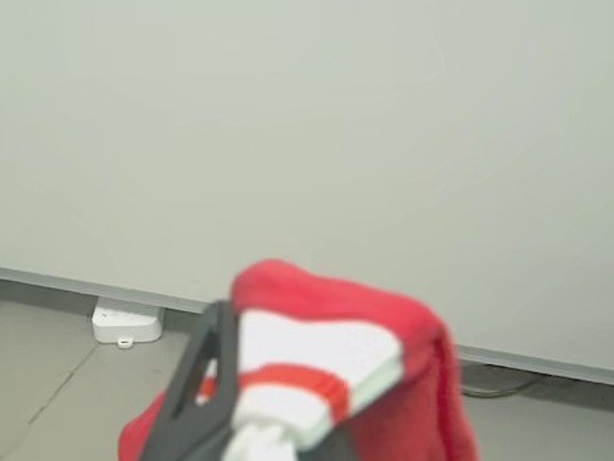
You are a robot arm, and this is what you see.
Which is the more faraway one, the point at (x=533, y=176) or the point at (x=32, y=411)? The point at (x=32, y=411).
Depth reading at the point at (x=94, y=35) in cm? ~64.6 centimeters.
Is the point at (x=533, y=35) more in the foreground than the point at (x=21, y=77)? Yes.
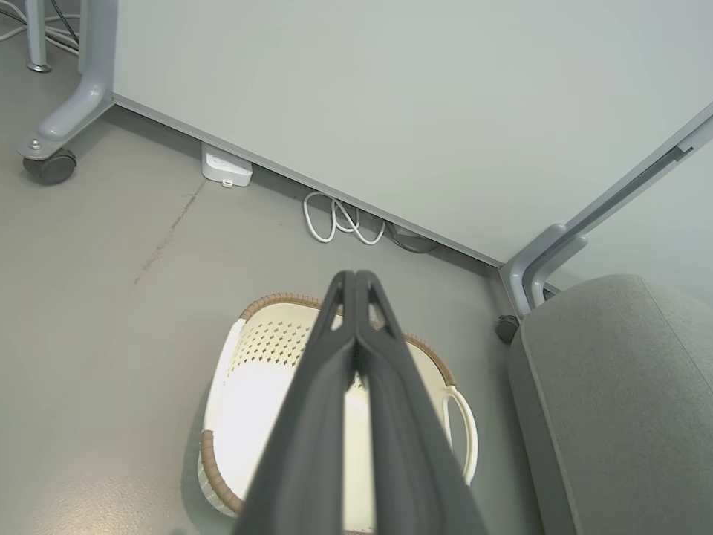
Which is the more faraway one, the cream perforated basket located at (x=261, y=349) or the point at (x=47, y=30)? The point at (x=47, y=30).
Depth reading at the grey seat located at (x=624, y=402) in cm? ~47.7 centimeters.
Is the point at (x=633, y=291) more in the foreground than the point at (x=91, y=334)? No.
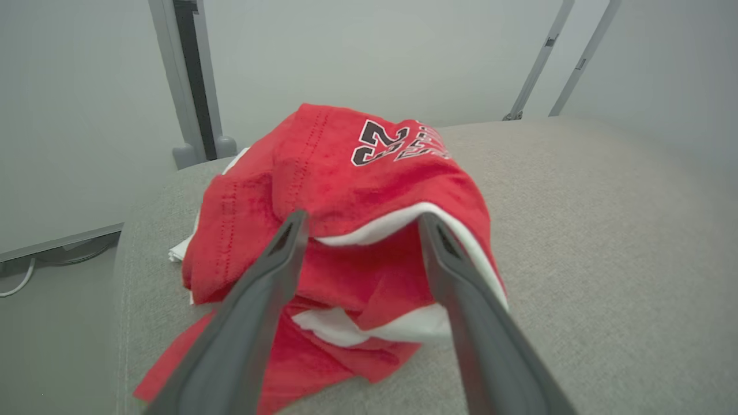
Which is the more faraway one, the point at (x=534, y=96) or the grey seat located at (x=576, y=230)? The point at (x=534, y=96).
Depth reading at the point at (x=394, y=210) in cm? ~11.6 centimeters.
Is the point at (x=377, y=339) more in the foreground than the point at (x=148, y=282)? Yes.
